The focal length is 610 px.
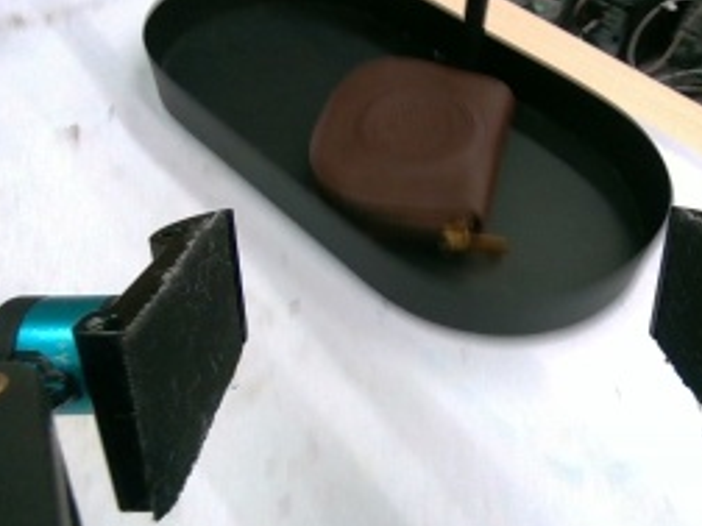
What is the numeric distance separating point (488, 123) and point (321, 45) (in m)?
0.140

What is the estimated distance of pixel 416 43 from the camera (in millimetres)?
365

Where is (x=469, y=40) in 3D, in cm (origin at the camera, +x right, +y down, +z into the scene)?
(6.4, -11.9, 32.2)

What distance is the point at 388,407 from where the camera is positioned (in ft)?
0.723

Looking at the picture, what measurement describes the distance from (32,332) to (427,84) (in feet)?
0.814

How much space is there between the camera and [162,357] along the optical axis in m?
0.083

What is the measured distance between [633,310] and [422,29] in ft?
0.680

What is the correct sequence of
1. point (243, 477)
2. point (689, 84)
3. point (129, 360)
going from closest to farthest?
point (129, 360)
point (243, 477)
point (689, 84)

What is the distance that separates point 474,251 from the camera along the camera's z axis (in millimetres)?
266

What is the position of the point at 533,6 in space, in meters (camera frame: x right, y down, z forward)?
(0.454, -0.634, 1.480)

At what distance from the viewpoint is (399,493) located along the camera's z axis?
0.200 m

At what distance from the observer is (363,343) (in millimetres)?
239

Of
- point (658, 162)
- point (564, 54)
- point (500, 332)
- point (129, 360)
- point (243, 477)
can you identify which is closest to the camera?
point (129, 360)

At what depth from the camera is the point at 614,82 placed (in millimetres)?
388

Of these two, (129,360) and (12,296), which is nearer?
(129,360)

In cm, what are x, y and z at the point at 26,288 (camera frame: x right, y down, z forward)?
(-13.1, 1.0, 25.6)

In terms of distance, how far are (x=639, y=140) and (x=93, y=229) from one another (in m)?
0.253

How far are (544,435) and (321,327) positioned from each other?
94mm

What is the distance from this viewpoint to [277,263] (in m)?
0.265

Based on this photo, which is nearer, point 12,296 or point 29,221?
point 12,296

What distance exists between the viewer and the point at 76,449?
8.32 inches

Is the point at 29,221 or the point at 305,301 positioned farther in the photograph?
the point at 29,221

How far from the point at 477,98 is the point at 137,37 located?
0.215 metres
